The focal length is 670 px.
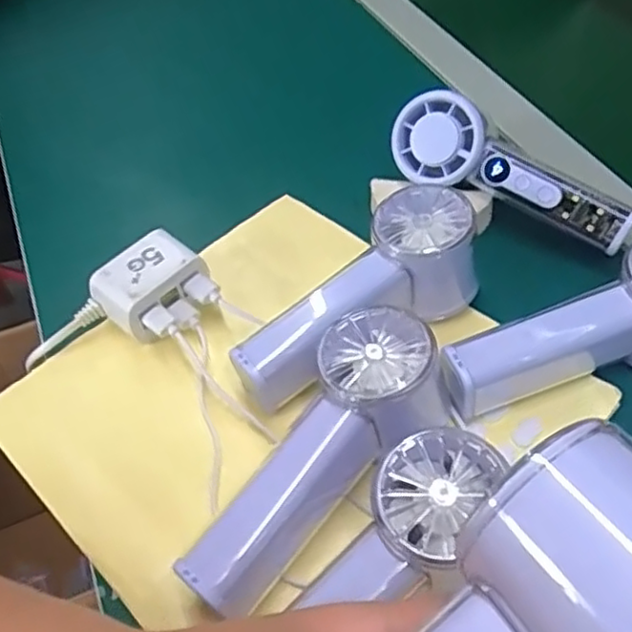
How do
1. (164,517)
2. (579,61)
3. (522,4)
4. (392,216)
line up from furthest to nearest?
(579,61) → (522,4) → (392,216) → (164,517)

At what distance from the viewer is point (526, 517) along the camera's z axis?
6.13 inches

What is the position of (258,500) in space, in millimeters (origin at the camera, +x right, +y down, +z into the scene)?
(-24, 77, 277)

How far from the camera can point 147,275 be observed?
1.239 feet

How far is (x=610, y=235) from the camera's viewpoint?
0.39m

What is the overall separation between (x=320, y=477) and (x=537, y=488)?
14.7cm

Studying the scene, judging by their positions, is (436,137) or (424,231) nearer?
(424,231)

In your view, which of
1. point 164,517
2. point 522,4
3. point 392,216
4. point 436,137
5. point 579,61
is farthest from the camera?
point 579,61

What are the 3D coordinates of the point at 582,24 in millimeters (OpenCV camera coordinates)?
(675, -737, 1689)

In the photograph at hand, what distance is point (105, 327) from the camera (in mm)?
403

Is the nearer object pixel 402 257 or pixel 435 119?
pixel 402 257

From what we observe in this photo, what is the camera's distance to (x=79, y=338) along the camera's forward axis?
397mm

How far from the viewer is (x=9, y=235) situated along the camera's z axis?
0.84m

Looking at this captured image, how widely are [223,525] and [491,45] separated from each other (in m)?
1.64

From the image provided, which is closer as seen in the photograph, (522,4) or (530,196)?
(530,196)

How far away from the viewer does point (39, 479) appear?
33.6 cm

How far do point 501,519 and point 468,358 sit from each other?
177 mm

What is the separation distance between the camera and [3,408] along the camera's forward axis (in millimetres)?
371

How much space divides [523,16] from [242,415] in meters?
1.50

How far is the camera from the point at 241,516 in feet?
0.90

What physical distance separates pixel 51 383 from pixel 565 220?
31.4cm

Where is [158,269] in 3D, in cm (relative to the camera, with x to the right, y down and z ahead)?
(-9.0, -2.6, 38.1)

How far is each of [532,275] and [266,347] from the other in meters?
0.20
